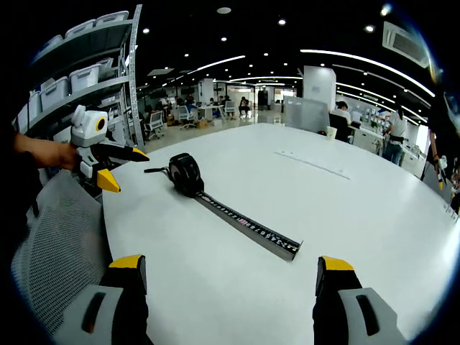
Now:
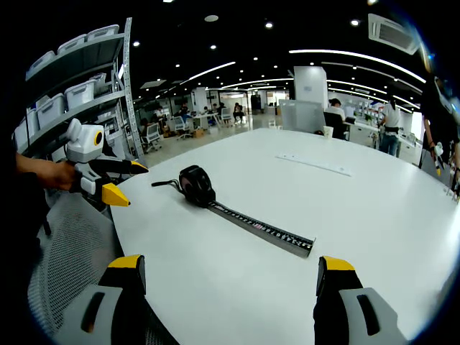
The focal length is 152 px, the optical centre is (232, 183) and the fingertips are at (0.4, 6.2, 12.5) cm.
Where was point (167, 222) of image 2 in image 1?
[153, 209]
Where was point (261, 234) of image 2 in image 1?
[246, 231]
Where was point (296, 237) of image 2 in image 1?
[282, 238]
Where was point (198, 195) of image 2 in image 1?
[186, 183]
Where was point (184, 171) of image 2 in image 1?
[174, 158]
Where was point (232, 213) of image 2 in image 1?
[218, 205]
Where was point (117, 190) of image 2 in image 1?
[110, 176]
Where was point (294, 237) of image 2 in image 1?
[279, 237]
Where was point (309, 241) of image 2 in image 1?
[295, 244]
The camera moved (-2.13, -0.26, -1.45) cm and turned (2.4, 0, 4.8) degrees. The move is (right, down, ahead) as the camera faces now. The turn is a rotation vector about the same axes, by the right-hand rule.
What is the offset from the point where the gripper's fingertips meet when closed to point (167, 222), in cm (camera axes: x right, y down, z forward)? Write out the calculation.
Same point in image 1: (153, 209)
Lens distortion: too large to triangulate
Depth ≈ 30.4 cm
Right of the camera ≈ -14.2 cm
Down from the camera ≈ 8.5 cm
From the fingertips = (right, down, depth) - fingertips = (-14.2, 8.5, 30.4) - (0.4, 6.2, 12.5) = (-14.6, 2.3, 17.9) cm
Is that point where the fingertips would close? no
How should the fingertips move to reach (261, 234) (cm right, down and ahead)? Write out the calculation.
Same point in image 1: (246, 231)
Lens distortion: too large to triangulate
Depth ≈ 24.4 cm
Right of the camera ≈ 5.0 cm
Down from the camera ≈ 8.6 cm
From the fingertips = (right, down, depth) - fingertips = (5.0, 8.6, 24.4) - (0.4, 6.2, 12.5) = (4.6, 2.4, 11.9) cm
Is that point where the fingertips would close? no
